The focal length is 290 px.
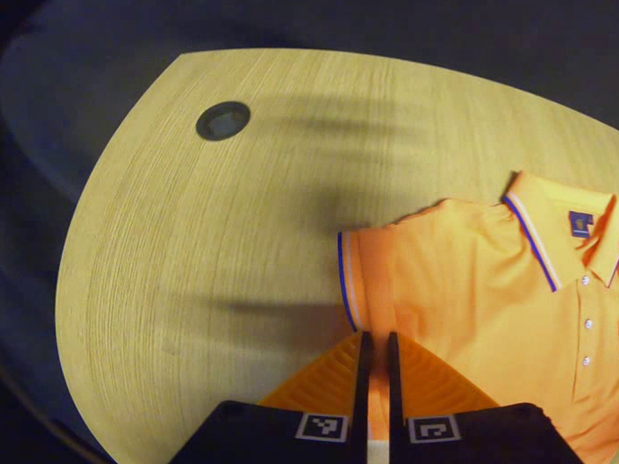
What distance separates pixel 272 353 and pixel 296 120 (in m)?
0.234

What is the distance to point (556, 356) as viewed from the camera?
0.516ft

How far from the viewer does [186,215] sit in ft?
0.776

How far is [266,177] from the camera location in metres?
0.244

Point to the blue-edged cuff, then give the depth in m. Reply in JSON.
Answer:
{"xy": [345, 277], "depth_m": 0.167}

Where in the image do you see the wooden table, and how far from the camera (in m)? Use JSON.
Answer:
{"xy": [208, 249], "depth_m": 0.224}

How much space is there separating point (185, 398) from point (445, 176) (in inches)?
12.45

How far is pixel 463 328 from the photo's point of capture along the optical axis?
178 mm

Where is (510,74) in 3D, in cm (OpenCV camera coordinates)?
(24.0, -23.0, 24.3)

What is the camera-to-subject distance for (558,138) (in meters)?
0.241

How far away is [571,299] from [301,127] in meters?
0.320

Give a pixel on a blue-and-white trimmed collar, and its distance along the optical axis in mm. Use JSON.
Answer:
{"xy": [559, 232], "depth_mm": 192}

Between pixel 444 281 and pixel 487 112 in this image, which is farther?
pixel 487 112

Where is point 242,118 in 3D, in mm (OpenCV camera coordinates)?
(-75, -130, 270)

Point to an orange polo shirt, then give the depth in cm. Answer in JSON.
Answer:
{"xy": [496, 295], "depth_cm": 18.7}

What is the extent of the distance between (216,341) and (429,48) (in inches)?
15.86

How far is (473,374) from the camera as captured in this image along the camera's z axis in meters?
0.163

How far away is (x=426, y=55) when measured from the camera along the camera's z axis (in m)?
0.266

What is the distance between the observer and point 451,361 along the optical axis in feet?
0.549

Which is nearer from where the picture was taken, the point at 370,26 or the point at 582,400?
the point at 582,400

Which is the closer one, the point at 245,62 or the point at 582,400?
the point at 582,400
